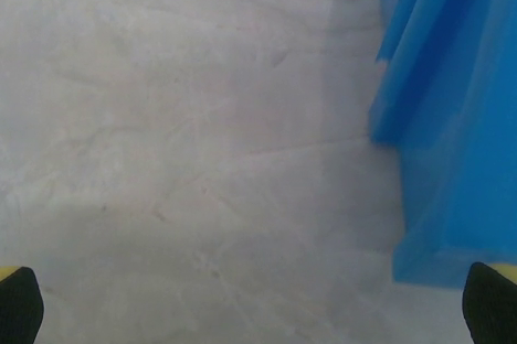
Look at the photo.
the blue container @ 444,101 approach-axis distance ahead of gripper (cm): 4
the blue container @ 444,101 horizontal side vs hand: right
